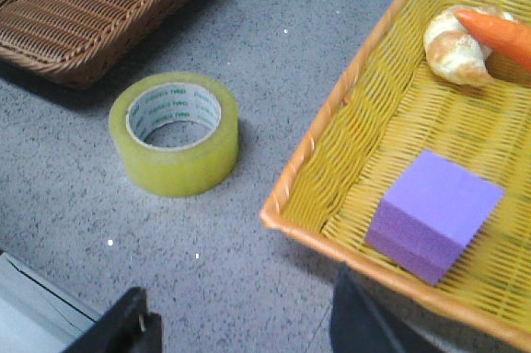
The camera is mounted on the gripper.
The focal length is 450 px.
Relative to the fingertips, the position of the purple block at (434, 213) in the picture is higher.
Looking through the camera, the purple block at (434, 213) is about 296 millimeters away.
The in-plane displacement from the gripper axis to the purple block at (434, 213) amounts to 126 millimeters to the right and 46 millimeters down.
